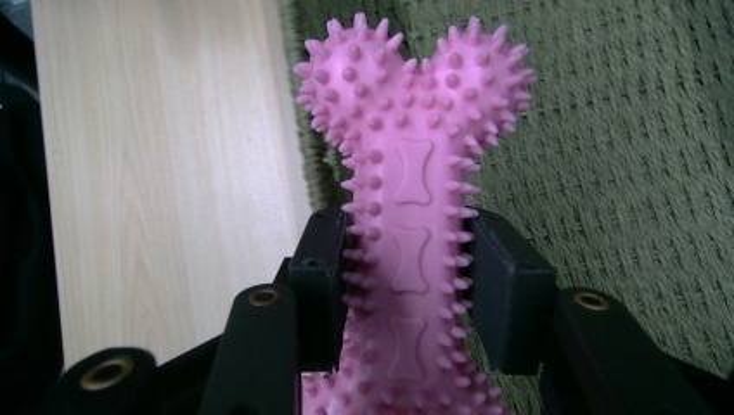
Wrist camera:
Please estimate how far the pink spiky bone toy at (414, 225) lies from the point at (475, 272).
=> 1.7cm
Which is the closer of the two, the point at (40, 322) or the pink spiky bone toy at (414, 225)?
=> the pink spiky bone toy at (414, 225)
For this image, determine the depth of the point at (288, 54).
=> 14.3cm
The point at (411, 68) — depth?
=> 8.4cm
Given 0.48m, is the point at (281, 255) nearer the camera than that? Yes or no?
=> yes
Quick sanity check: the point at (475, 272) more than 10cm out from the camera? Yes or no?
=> no
